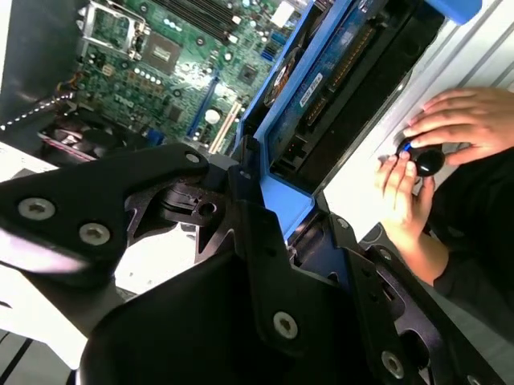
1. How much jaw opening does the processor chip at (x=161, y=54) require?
41mm
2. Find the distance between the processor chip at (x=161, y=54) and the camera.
401mm
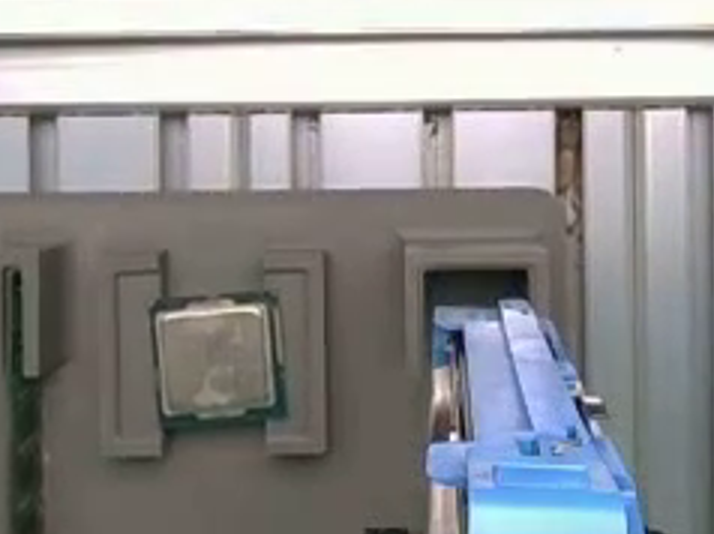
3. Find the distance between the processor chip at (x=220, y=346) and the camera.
338mm
